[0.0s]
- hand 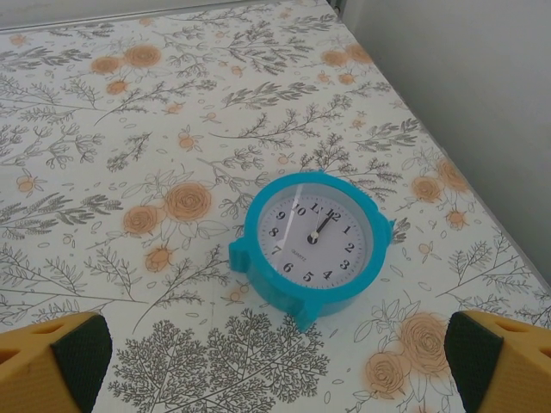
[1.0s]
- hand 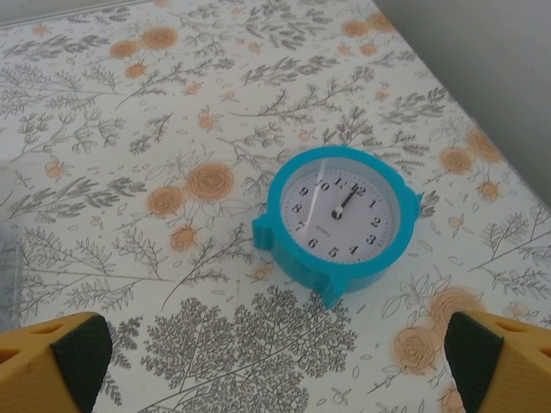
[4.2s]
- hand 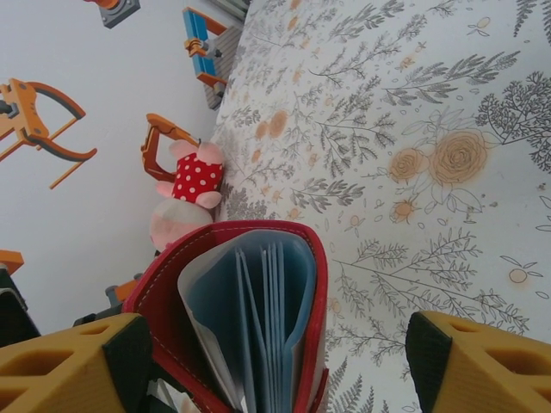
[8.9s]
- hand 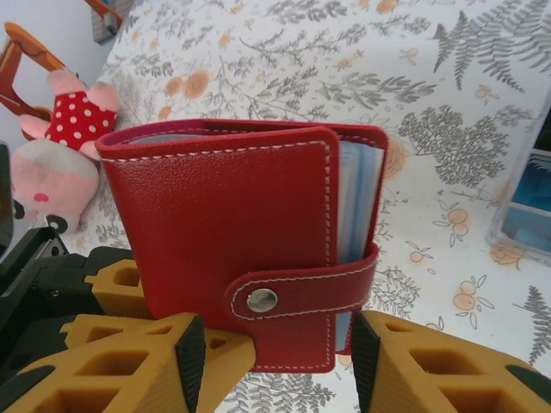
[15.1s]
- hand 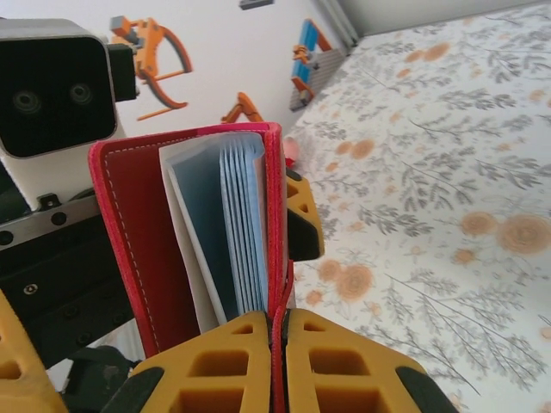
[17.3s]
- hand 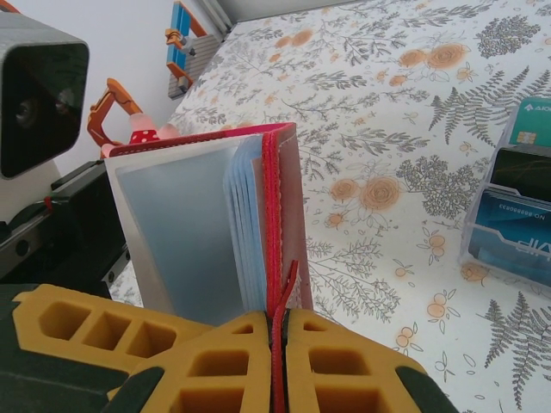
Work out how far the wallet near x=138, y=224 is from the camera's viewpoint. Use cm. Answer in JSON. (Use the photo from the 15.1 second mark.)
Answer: {"result_cm": 11}
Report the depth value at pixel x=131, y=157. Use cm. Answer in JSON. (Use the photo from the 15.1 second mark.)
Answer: {"result_cm": 10}
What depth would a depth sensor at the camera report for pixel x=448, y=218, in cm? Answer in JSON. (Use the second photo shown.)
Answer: {"result_cm": 28}
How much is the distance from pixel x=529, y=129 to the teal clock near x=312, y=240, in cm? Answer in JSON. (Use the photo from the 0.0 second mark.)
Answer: {"result_cm": 28}
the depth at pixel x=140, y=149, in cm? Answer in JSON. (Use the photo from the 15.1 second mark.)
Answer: {"result_cm": 10}
